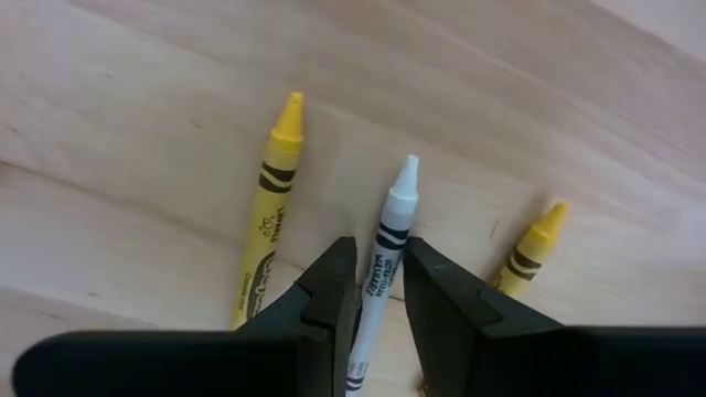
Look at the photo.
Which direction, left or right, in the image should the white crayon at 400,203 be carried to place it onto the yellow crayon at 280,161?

Left.

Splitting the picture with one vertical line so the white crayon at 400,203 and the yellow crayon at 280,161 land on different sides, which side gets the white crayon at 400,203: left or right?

Right.

